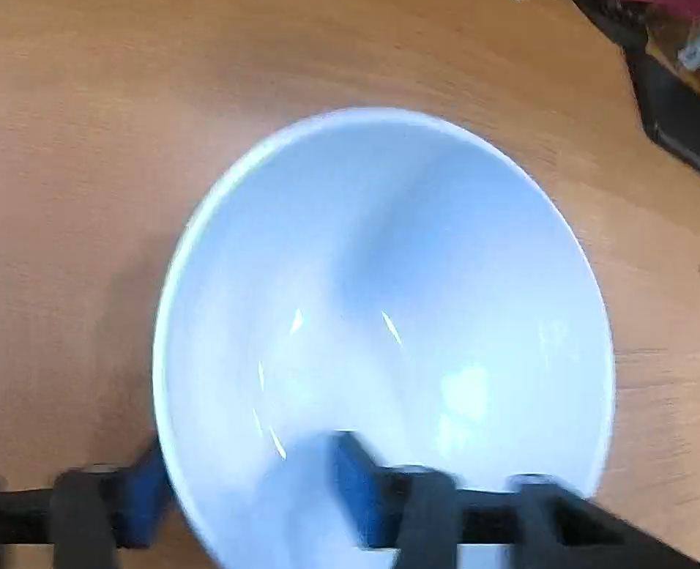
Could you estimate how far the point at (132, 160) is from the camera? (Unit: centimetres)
Around 18.4 cm
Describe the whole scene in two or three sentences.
A shiny, pale bowl sits on a wooden surface, with light reflecting off its smooth inside. Dark gripper fingers reach in from the bottom of the view, and part of a black object shows in the top right corner.
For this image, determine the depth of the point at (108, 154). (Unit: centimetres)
Around 18.1 cm
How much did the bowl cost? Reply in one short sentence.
I can't tell the bowl's price from the photo.
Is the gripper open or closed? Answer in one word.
Open
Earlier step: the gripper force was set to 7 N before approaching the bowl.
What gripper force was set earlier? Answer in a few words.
7 N
